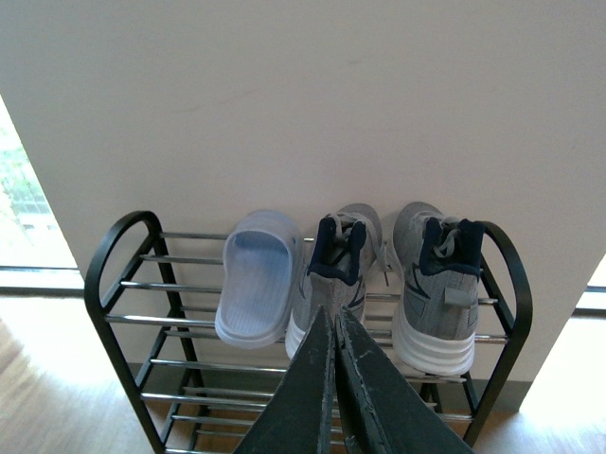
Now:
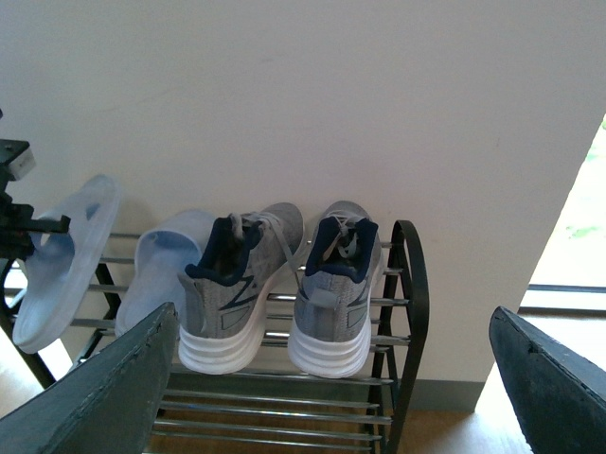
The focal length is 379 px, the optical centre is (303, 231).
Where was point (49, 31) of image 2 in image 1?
[38, 36]
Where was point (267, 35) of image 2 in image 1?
[263, 39]
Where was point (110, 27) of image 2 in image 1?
[101, 32]
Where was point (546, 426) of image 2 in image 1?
on the gripper
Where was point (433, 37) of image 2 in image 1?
[435, 41]
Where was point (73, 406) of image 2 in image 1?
on the gripper
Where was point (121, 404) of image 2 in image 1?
on the gripper
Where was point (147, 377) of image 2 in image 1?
on the gripper
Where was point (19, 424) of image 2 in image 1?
on the gripper
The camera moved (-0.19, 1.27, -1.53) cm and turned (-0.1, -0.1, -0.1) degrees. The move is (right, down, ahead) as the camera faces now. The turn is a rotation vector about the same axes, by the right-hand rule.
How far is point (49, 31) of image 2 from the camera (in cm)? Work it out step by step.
Same point in image 1: (38, 36)
Lens distortion: small
Without the rotation = (38, 36) rotated by (0.1, 0.1, 0.1) degrees = (39, 35)
Parallax in x = 39 - 49 = -10 px
Pixels from centre = 39 - 303 = -264 px
Depth = (focal length × move right - pixels from centre × move ahead) / parallax = (379 × (-0.19) - (-264) × (-1.53)) / (-10) = (-72.01 - 403.92) / (-10) = -475.93 / (-10) = 47.6 cm
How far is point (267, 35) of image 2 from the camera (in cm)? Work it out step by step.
Same point in image 1: (263, 39)
Lens distortion: small
Without the rotation = (263, 39) rotated by (0.1, 0.1, 0.1) degrees = (264, 38)
Parallax in x = 264 - 267 = -3 px, too small to triangulate
Depth by eye ≈ 46.3 cm
